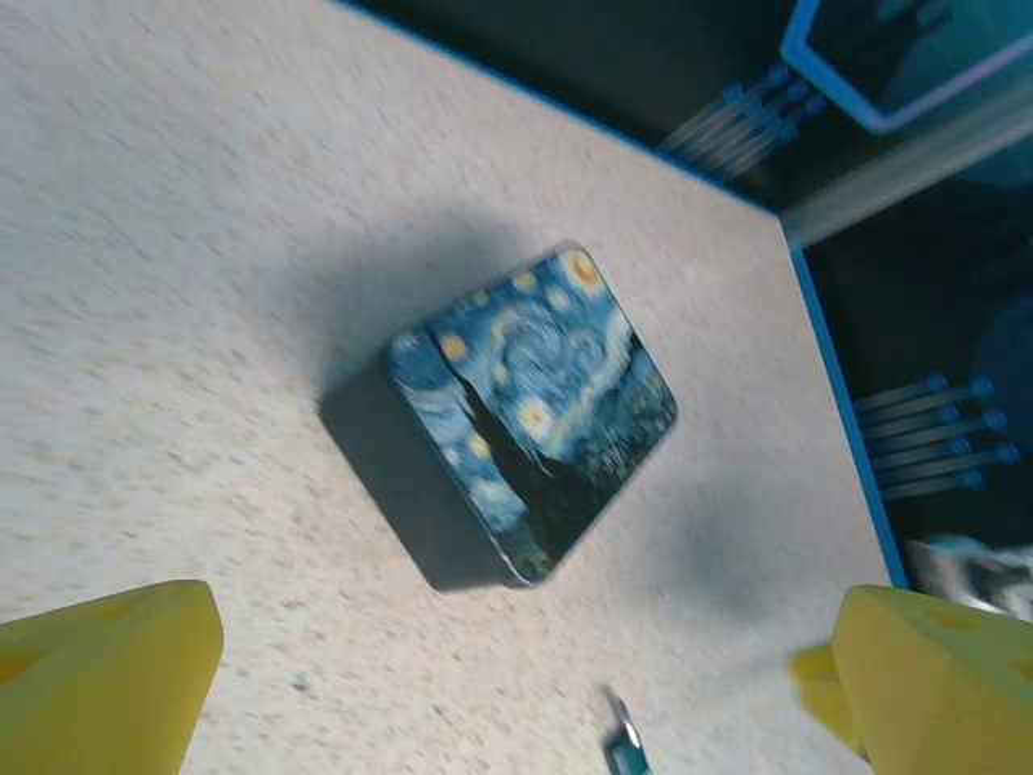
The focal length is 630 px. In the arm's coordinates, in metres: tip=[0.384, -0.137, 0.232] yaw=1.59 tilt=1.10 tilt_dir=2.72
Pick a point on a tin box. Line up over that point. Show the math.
Tin box: pixel (533, 412)
Spot straight below the gripper: (168, 665)
Gap right in the image ~ 0.122 m
Gap up in the image ~ 0.119 m
Image right, in the arm's axes = (cos(yaw), sin(yaw)) = (cos(1.59), sin(1.59)) = (-0.019, 1.000)
Image up, in the arm's axes = (-sin(yaw), cos(yaw)) = (-1.000, -0.019)
Move = gap right * image right + gap up * image up = 0.122 * (-0.019, 1.000) + 0.119 * (-1.000, -0.019) = (-0.121, 0.120) m
Target = tip + move = (0.384, -0.137) + (-0.121, 0.120) = (0.263, -0.017) m
Distance to move = sqrt((-0.121)**2 + 0.120**2) = 0.170 m
Lined up to begin with (within 0.02 m)? 0.170 >= 0.02, so no
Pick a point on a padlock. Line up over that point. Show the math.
Padlock: pixel (627, 748)
Spot straight below the gripper: (168, 665)
Gap right in the image ~ 0.258 m
Gap up in the image ~ -0.035 m
Image right, in the arm's axes = (cos(yaw), sin(yaw)) = (cos(1.59), sin(1.59)) = (-0.019, 1.000)
Image up, in the arm's axes = (-sin(yaw), cos(yaw)) = (-1.000, -0.019)
Move = gap right * image right + gap up * image up = 0.258 * (-0.019, 1.000) + (-0.035) * (-1.000, -0.019) = (0.030, 0.259) m
Target = tip + move = (0.384, -0.137) + (0.030, 0.259) = (0.414, 0.122) m
Distance to move = sqrt(0.030**2 + 0.259**2) = 0.261 m
Lined up to begin with (within 0.02 m)? 0.261 >= 0.02, so no
